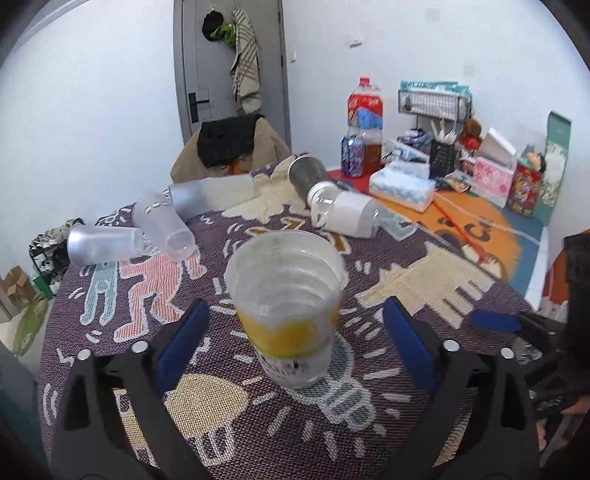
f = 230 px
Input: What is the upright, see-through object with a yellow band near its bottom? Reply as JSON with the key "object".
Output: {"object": "cup"}
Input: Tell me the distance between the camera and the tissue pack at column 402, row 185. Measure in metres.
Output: 0.437 m, roughly.
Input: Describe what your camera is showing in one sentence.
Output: A black gripper reaches over a table with a dark patterned cloth, where several cups lie on their sides and one stands upright, with bottles and boxes farther back near a white wall.
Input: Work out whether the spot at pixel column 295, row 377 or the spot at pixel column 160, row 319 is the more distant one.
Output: My answer is the spot at pixel column 160, row 319.
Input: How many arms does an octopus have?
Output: Eight arms
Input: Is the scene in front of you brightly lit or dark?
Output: The scene is brightly lit.
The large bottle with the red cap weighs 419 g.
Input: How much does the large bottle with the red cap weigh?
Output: It weighs 419 g.
